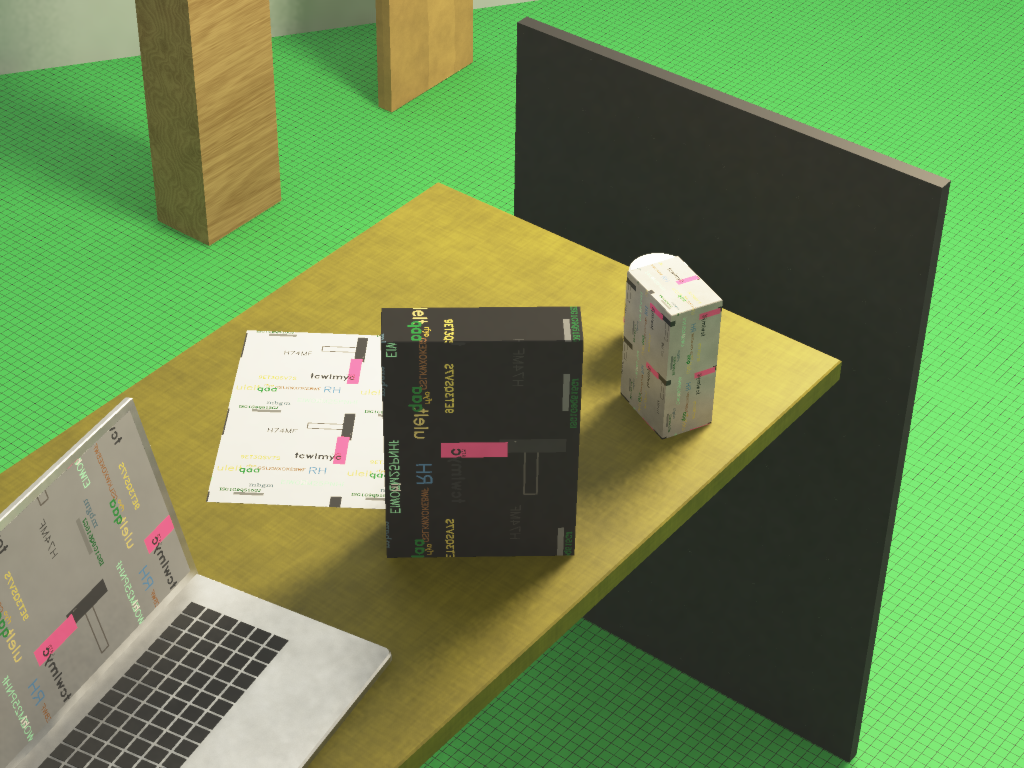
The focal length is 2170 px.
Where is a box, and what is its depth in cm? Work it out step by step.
Position in the image: (670, 346)
Edge pixels: (666, 437), (676, 257)
Size in pixels = √((676 - 666)² + (437 - 257)²) = 180 px
Physical size ≈ 19.4 cm
Depth = focal length · physical size / size in pixels = 2170 · 19.4 / 180 = 233.9 cm
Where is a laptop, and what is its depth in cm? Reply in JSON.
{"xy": [150, 633], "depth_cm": 207.5}
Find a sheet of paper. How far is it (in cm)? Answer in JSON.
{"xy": [304, 423], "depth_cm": 234.7}
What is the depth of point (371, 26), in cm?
470.5
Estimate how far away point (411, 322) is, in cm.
203.8
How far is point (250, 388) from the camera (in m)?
2.393
